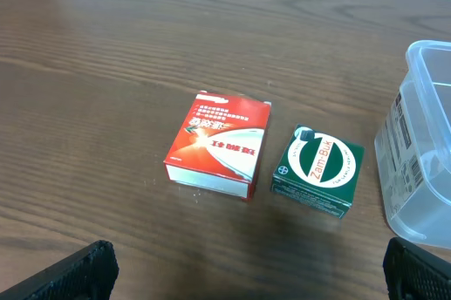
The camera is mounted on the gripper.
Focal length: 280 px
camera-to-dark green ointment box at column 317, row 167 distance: 23 cm
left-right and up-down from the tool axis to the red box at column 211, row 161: 2 cm left, then 3 cm down
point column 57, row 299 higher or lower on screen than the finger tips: lower
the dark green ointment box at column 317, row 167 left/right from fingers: 6 cm right
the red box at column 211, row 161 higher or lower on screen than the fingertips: higher
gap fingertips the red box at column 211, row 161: 13 cm
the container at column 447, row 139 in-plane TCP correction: 11 cm right, then 1 cm up
